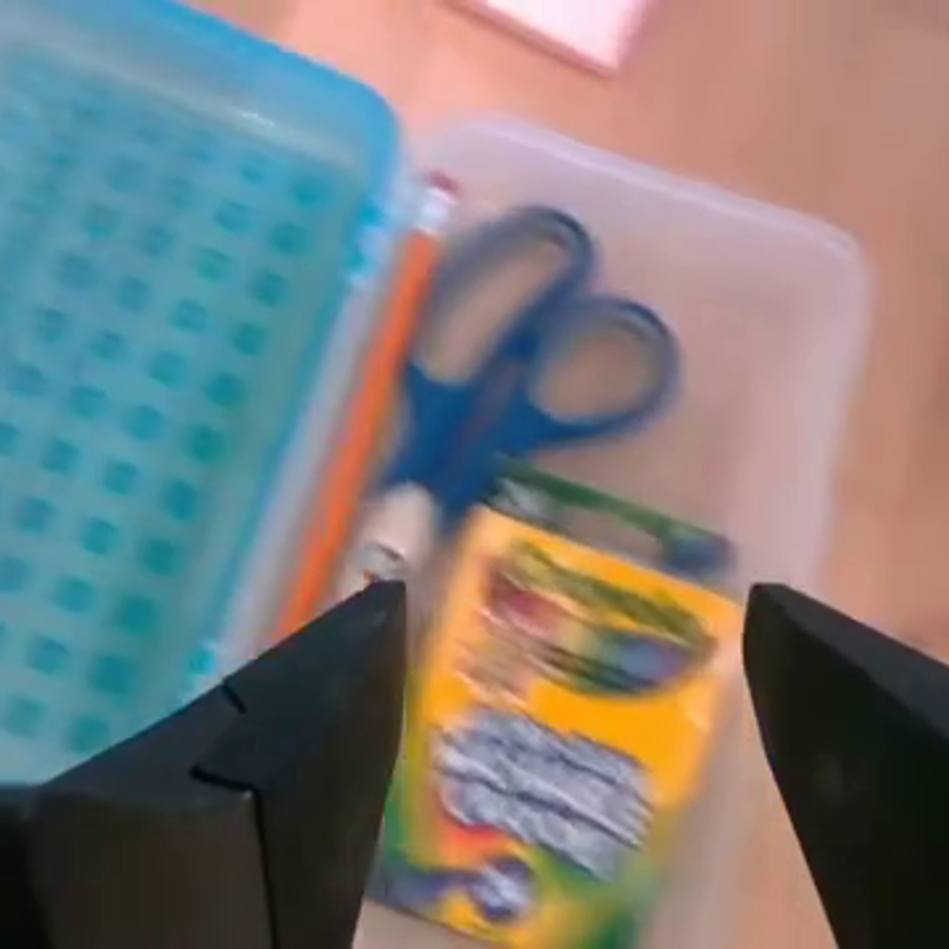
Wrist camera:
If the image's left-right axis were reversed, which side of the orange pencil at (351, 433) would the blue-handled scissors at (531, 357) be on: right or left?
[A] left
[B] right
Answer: [A] left
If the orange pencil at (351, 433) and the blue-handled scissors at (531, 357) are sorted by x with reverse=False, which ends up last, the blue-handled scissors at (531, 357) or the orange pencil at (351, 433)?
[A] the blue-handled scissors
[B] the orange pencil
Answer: [A] the blue-handled scissors
